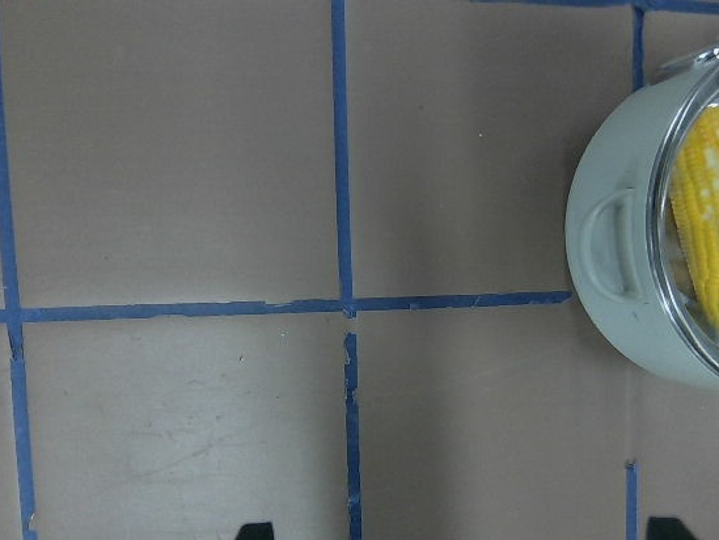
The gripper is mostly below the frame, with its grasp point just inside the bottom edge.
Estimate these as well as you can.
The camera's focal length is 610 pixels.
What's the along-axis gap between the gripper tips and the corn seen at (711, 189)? Roughly 27.3 cm.
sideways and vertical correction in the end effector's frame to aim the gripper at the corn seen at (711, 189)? Right by 19.4 cm / up by 11.5 cm.
